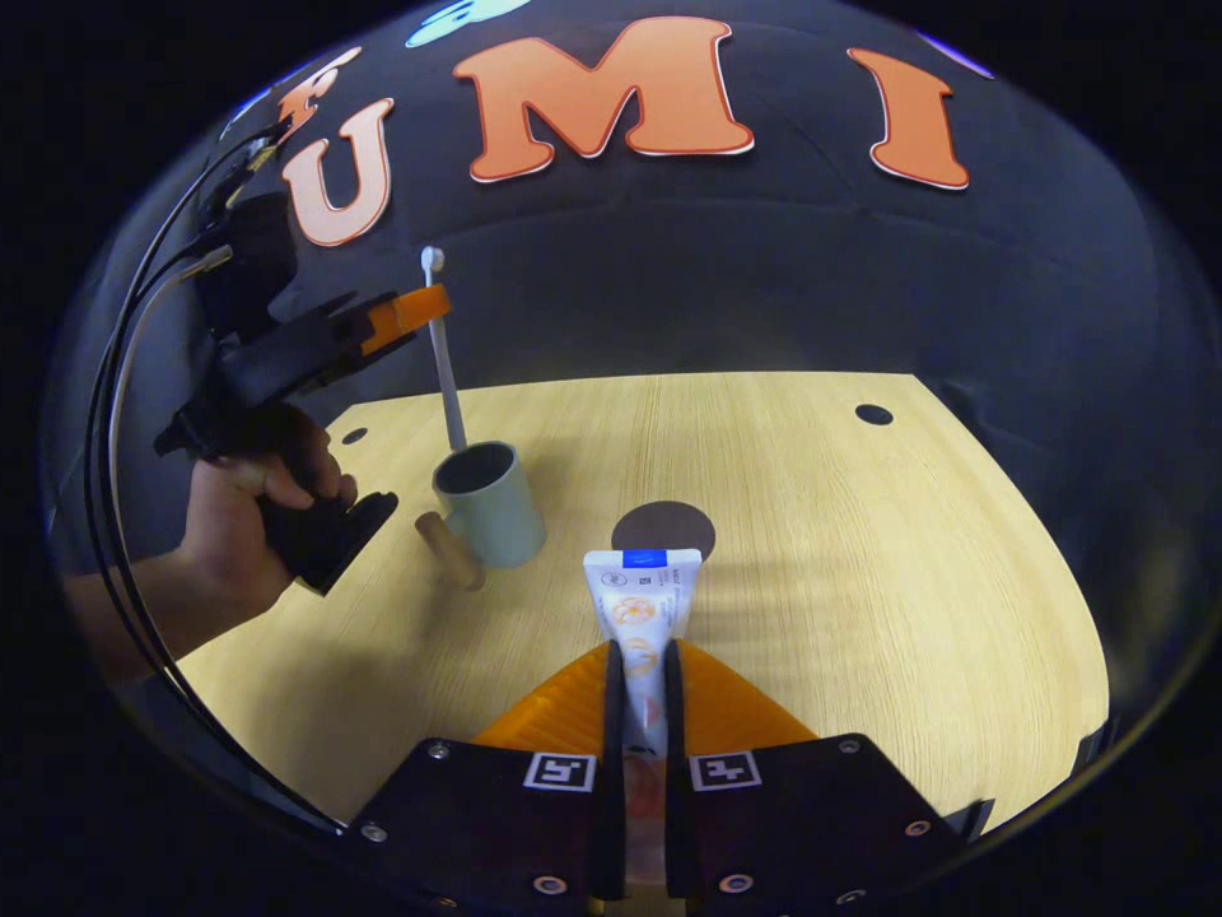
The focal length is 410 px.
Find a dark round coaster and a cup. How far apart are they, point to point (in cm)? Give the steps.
Dark round coaster: at (665, 524), depth ≈ 36.2 cm
Cup: at (500, 524), depth ≈ 30.7 cm
Offset across the image ≈ 13.2 cm
Depth offset = 36.2 - 30.7 = 5.5 cm
Straight-line distance = sqrt(offset across the image^2 + depth offset^2) = sqrt(13.2^2 + 5.5^2) = 14.3 cm
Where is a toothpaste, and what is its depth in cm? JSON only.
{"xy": [642, 581], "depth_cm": 15.7}
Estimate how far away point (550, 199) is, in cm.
40.5
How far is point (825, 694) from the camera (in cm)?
21.4
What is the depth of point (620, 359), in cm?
58.6
